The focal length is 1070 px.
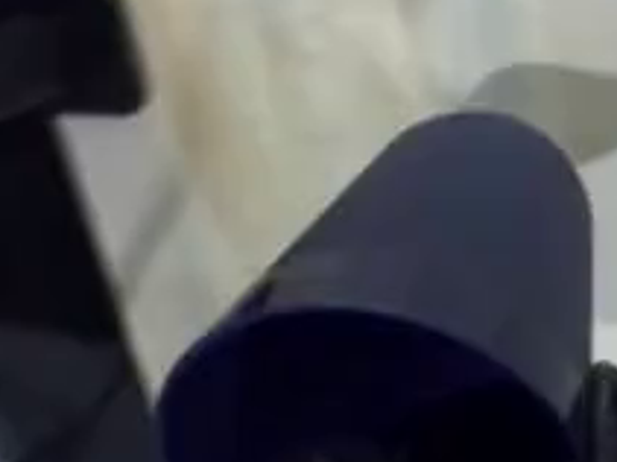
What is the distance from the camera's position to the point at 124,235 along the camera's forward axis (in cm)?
39.1

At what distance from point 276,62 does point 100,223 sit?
100 mm

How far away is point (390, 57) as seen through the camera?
0.309 meters

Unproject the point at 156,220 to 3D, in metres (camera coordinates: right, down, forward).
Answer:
(-0.048, -0.003, 0.381)

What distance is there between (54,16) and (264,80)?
6.0 cm

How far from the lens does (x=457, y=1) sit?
0.952 feet

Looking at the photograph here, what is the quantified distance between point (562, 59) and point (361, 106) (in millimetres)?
64

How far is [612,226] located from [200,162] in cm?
13.5

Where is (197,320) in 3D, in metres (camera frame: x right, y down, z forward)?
(-0.037, 0.032, 0.395)

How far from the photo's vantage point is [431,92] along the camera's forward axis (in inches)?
12.08

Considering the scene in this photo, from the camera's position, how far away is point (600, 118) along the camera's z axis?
0.284 metres

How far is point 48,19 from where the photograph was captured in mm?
334

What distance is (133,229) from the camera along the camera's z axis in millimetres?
388

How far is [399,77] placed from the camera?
31.0 cm
